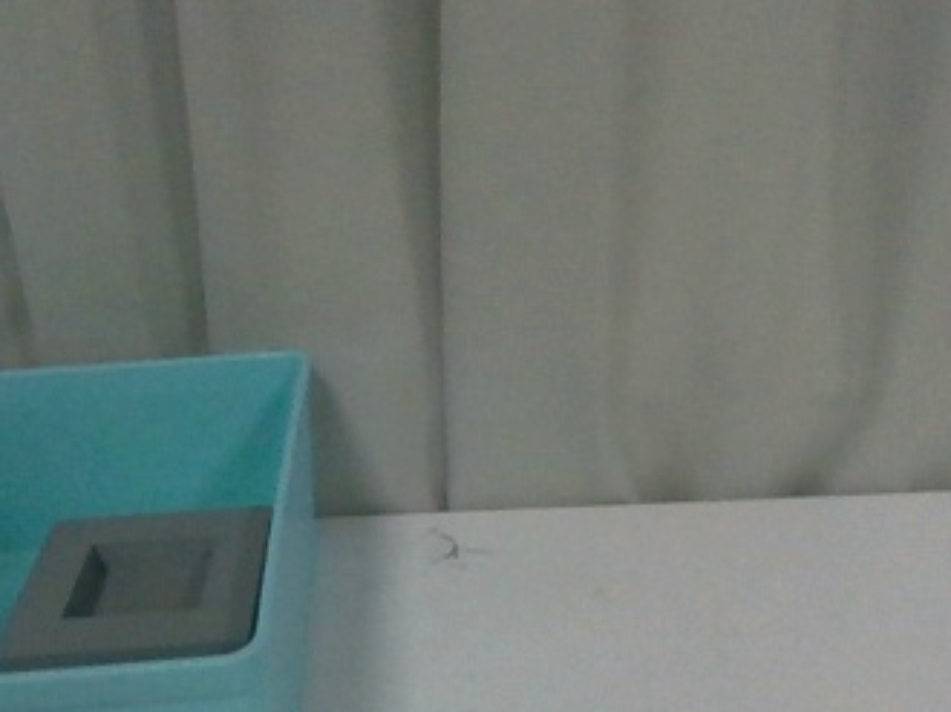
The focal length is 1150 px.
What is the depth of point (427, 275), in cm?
55.4
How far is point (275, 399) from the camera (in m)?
0.570
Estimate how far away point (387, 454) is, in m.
0.611
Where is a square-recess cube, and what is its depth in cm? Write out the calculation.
Location: (139, 586)
Edges: (18, 597), (260, 578)
Apparent span = √((260 − 18)² + (597 − 578)²) = 243 px
Actual span ≈ 9.0 cm
Distance from the camera = focal length × actual span ÷ apparent span = 1150 × 9.0 ÷ 243 = 42.6 cm
